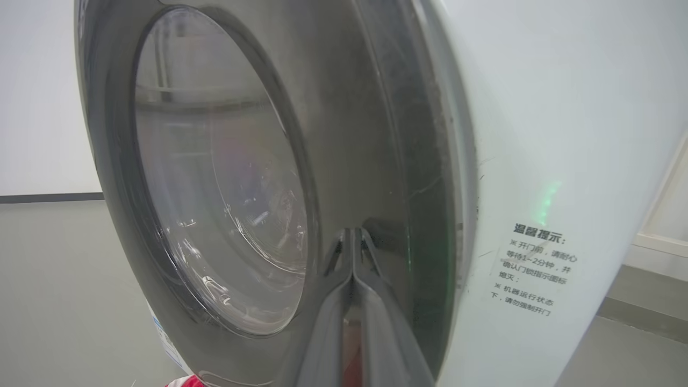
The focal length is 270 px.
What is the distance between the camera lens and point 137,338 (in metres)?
0.67

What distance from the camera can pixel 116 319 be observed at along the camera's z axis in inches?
28.75

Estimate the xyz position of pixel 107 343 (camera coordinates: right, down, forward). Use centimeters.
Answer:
(-59.8, 32.9, 65.4)

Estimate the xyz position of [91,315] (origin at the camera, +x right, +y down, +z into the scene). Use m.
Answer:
(-0.725, 0.290, 0.739)

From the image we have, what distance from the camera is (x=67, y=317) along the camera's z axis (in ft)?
2.37

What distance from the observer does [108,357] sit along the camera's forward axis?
0.62m

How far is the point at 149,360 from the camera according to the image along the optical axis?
0.61 m

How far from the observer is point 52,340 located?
0.65 m

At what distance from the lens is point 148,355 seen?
0.63 m

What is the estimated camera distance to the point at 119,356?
24.36 inches

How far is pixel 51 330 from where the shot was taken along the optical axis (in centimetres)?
67.6
